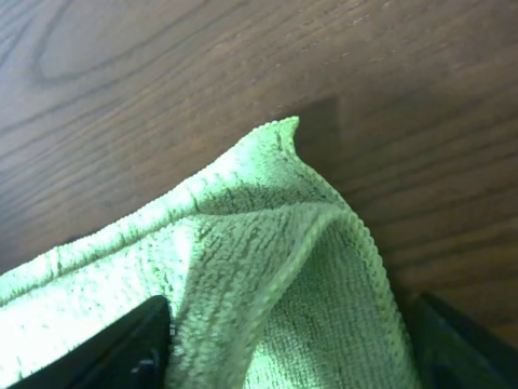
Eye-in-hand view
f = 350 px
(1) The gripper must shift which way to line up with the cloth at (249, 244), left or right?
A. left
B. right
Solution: A.
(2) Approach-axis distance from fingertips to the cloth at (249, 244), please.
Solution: 0.9 centimetres.
